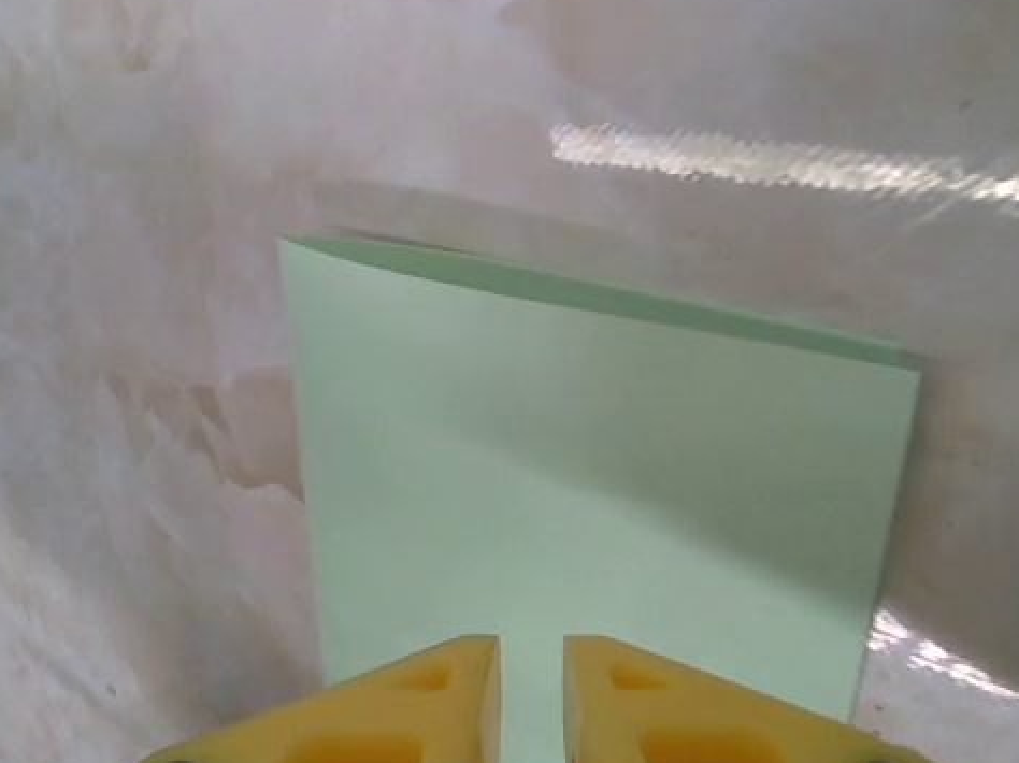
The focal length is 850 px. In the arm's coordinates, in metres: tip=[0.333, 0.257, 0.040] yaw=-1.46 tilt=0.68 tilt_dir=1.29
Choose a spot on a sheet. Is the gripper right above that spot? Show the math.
Sheet: pixel (594, 454)
Where the gripper would land: (658, 578)
Gap right in the picture ≈ -0.010 m
Gap up in the picture ≈ 0.016 m
Picture right, in the arm's axes = (cos(yaw), sin(yaw)) = (cos(-1.46), sin(-1.46)) = (0.111, -0.994)
Picture up, in the arm's axes = (-sin(yaw), cos(yaw)) = (0.994, 0.111)
Move = gap right * picture right + gap up * picture up = -0.010 * (0.111, -0.994) + 0.016 * (0.994, 0.111) = (0.015, 0.012) m
Target = tip + move = (0.333, 0.257) + (0.015, 0.012) = (0.348, 0.269) m
Length of the move = sqrt(0.015^2 + 0.012^2) = 0.019 m
Lined up (within 0.02 m)? 0.019 < 0.02, so yes
